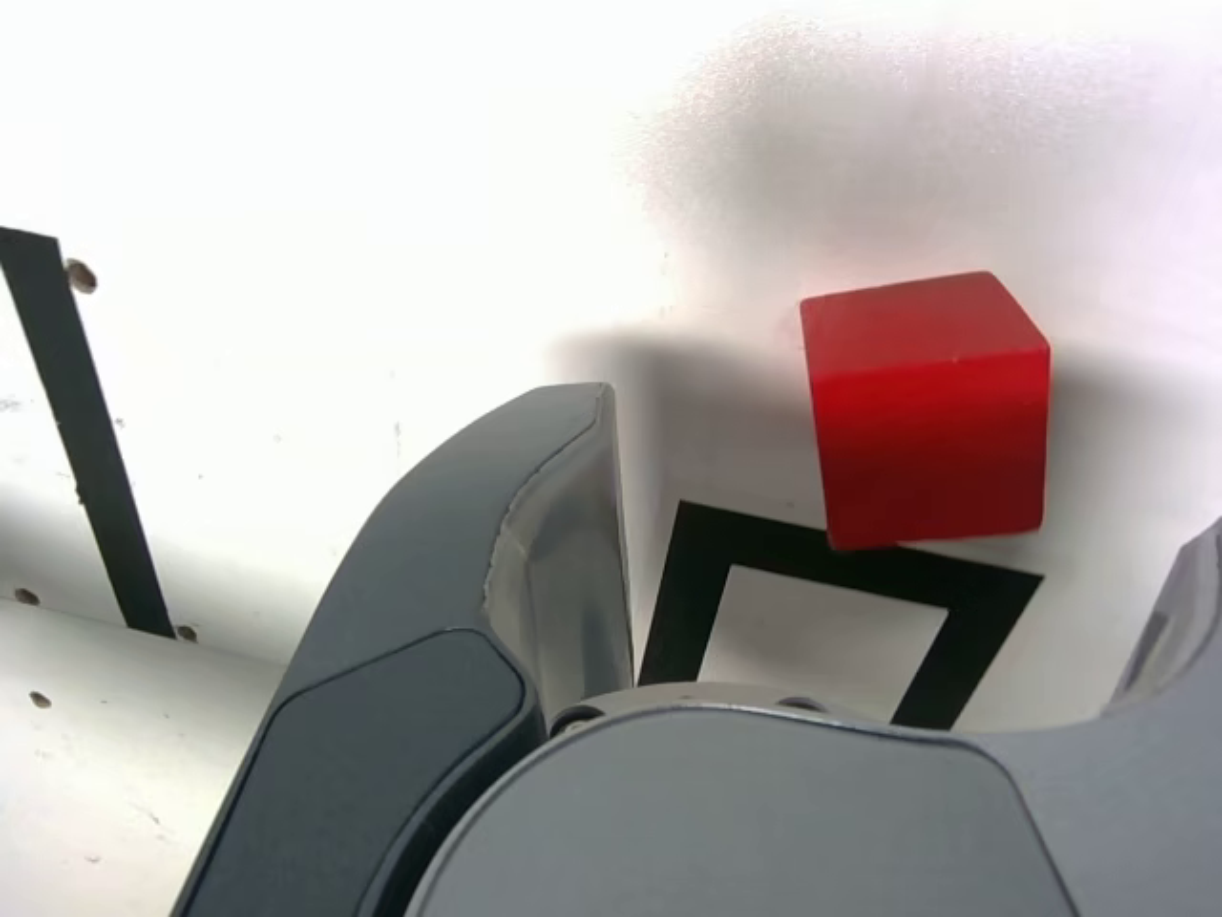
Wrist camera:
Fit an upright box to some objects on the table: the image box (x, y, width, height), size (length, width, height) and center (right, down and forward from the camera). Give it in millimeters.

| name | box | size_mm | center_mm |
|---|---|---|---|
| red cube | [800, 273, 250, 275] | [38, 37, 44] | [61, -13, 151] |

